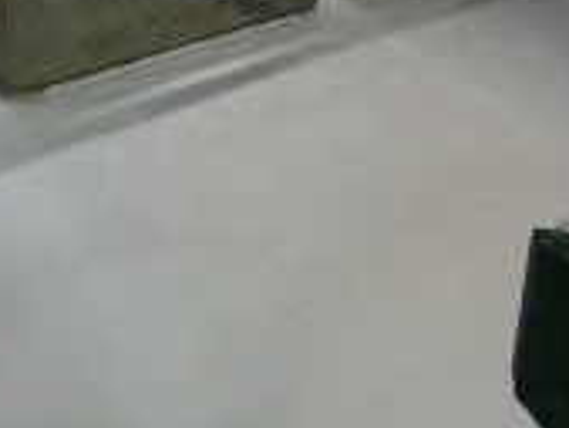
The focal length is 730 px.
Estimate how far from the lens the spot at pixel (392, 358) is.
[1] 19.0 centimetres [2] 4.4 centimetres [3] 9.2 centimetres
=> [1]
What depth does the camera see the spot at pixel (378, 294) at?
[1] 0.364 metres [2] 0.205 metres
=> [2]
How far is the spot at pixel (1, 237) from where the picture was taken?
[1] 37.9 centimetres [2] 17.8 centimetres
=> [2]
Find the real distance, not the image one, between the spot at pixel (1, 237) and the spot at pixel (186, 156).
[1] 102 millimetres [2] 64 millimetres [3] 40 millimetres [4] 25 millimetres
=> [2]
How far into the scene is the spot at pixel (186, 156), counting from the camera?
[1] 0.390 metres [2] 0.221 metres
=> [2]
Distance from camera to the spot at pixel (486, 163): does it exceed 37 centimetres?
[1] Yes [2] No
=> [2]
